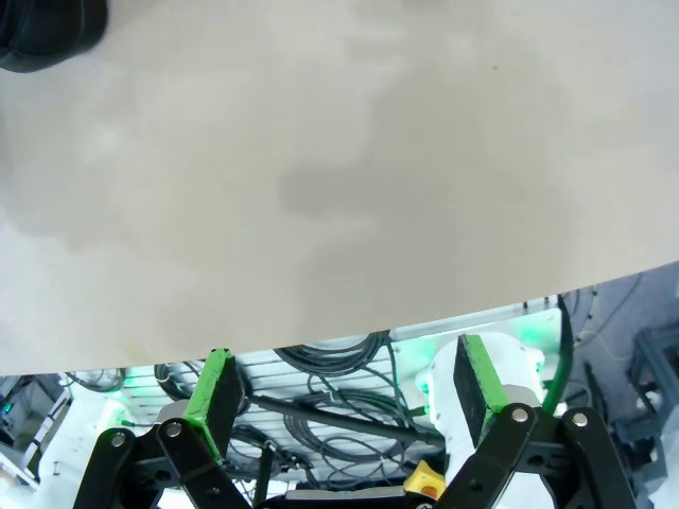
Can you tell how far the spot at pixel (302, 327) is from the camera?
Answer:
13.1 in
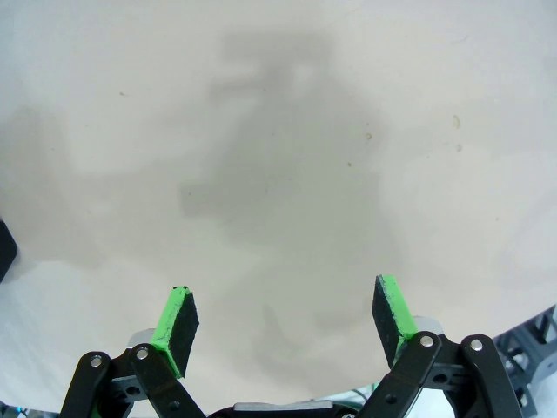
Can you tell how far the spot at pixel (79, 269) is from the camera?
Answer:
10.9 in
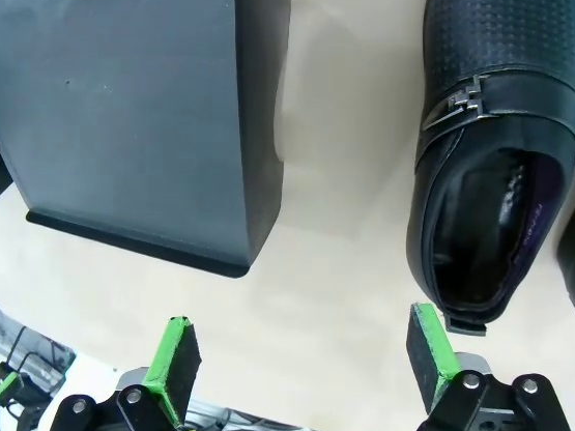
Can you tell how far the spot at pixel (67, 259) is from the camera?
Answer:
15.1 in
